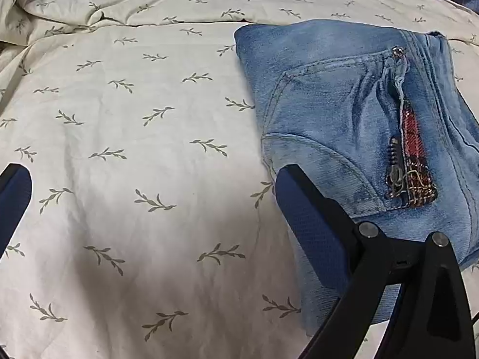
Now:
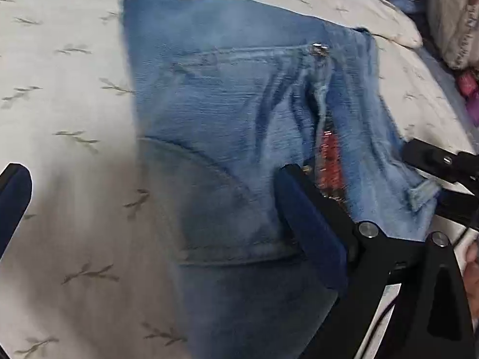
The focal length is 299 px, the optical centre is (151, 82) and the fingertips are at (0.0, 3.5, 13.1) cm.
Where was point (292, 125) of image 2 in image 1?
[379, 110]
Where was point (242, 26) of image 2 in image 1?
[334, 42]
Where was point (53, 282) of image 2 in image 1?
[189, 261]
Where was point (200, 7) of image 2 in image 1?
[299, 31]
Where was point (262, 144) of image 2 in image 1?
[357, 127]
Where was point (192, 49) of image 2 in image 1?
[297, 64]
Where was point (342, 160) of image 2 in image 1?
[421, 135]
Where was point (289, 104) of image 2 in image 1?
[376, 95]
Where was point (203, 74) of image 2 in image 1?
[308, 80]
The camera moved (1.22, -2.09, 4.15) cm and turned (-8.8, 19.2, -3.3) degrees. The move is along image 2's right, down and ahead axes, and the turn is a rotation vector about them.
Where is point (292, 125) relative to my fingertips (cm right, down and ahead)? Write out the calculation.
Same point in image 1: (379, 110)
Lens distortion: too large to triangulate
Depth by eye: about 12.5 cm
Right of the camera: about 6.4 cm
Down from the camera: about 2.0 cm
Offset = (right, down, depth) - fingertips = (6.4, 2.0, 12.5) - (0.0, 3.5, 13.1) = (6.4, -1.5, -0.6) cm
Between the fingers? no
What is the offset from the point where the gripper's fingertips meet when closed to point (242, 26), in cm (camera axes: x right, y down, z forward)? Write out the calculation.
Same point in image 1: (334, 42)
Lens distortion: too large to triangulate
Depth by eye: about 16.9 cm
Right of the camera: about 5.4 cm
Down from the camera: about -3.3 cm
Offset = (right, down, depth) - fingertips = (5.4, -3.3, 16.9) - (0.0, 3.5, 13.1) = (5.4, -6.8, 3.8) cm
Between the fingers? no
